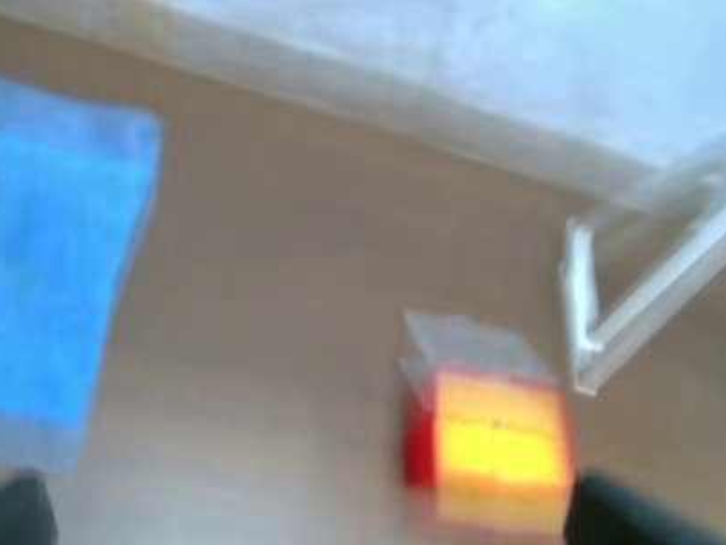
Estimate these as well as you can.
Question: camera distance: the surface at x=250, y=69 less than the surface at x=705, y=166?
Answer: Yep.

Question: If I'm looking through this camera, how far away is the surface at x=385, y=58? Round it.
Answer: Approximately 0.71 m.

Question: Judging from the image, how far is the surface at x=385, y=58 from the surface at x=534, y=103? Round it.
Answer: Approximately 0.20 m.

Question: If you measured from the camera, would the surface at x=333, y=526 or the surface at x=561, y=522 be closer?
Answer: The surface at x=333, y=526.

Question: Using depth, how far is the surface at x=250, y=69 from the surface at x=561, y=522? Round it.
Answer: Approximately 0.56 m.

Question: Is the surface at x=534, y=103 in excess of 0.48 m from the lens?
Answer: Yep.

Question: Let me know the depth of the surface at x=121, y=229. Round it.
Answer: Approximately 0.49 m.

